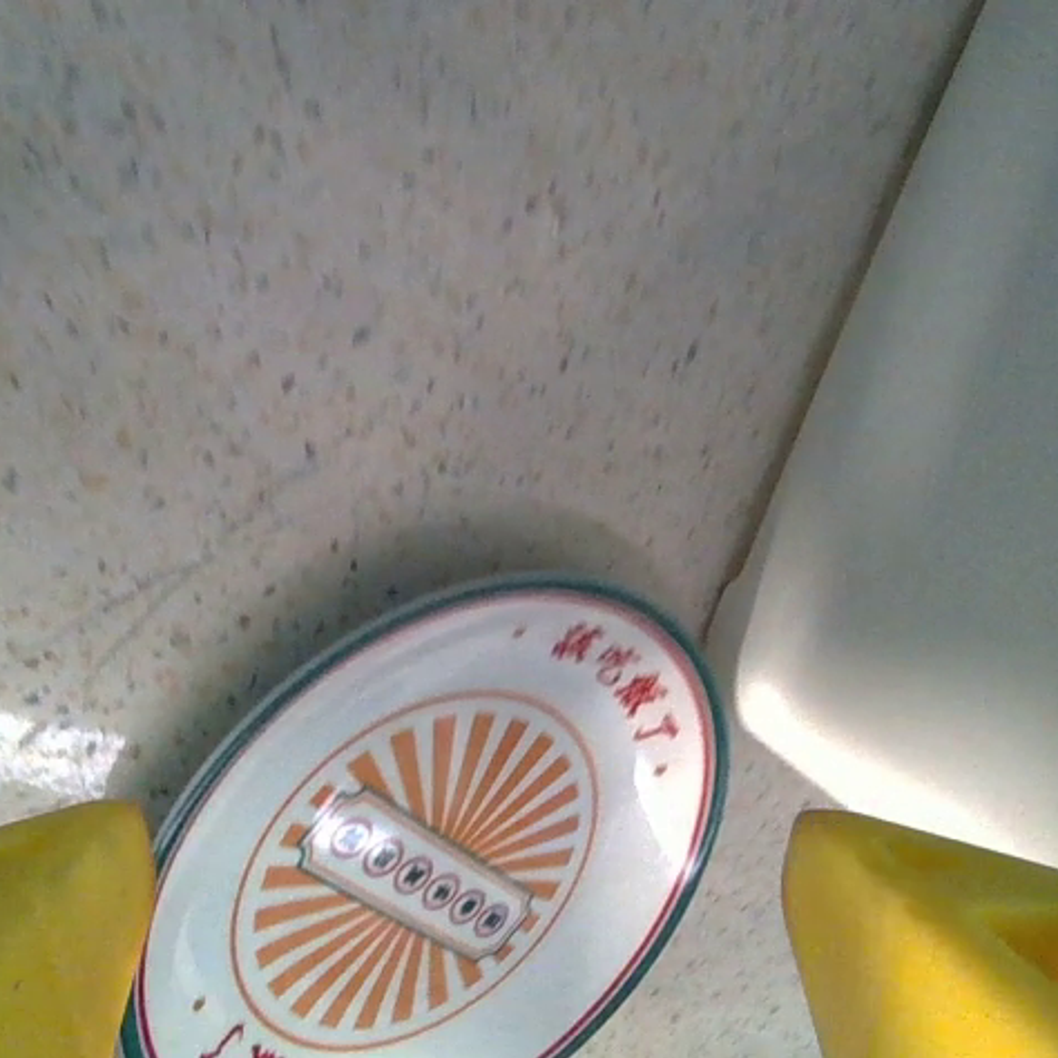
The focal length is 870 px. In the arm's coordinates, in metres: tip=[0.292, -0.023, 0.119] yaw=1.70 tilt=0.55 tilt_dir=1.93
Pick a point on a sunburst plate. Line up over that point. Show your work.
Sunburst plate: at (431, 849)
Where the gripper would land: (201, 544)
Gap right in the image ~ 0.052 m
Gap up in the image ~ -0.102 m
Image right, in the arm's axes = (cos(yaw), sin(yaw)) = (cos(1.70), sin(1.70)) = (-0.129, 0.992)
Image up, in the arm's axes = (-sin(yaw), cos(yaw)) = (-0.992, -0.129)
Move = gap right * image right + gap up * image up = 0.052 * (-0.129, 0.992) + (-0.102) * (-0.992, -0.129) = (0.094, 0.065) m
Target = tip + move = (0.292, -0.023) + (0.094, 0.065) = (0.386, 0.042) m
Length of the move = sqrt(0.094**2 + 0.065**2) = 0.114 m
Lined up before the move (within 0.02 m)? 0.114 >= 0.02, so no
